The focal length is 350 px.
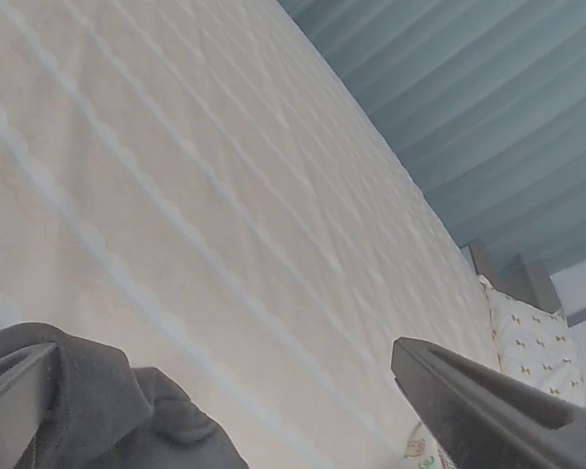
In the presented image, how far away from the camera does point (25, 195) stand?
0.19 m

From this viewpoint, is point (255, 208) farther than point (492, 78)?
No

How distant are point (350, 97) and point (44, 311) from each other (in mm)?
1007

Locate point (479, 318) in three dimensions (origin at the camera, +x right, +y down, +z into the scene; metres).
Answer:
(0.576, 0.268, 1.058)

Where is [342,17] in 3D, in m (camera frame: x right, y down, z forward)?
(0.212, -0.798, 1.180)

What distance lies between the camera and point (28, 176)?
0.19 m

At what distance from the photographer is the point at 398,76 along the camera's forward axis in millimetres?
1261

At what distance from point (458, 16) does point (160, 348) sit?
4.567 feet

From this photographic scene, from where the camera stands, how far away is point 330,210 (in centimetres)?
53.7

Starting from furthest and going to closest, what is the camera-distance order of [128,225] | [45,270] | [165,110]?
[165,110] > [128,225] > [45,270]

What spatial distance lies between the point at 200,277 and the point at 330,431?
7.96 inches

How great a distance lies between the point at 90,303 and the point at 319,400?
24.1 cm

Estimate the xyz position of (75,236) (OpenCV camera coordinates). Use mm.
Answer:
(-143, 5, 209)

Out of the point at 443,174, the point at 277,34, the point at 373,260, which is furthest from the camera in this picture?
the point at 443,174

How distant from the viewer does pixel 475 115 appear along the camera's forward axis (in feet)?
4.18

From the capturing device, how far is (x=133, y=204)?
258mm

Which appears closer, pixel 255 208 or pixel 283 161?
pixel 255 208

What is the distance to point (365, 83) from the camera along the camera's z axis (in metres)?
1.30

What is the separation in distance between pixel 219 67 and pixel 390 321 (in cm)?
45.6

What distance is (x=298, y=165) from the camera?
0.52 meters

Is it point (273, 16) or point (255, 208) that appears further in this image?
point (273, 16)

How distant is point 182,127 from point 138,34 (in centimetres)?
13.7

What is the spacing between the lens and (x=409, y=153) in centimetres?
142.5
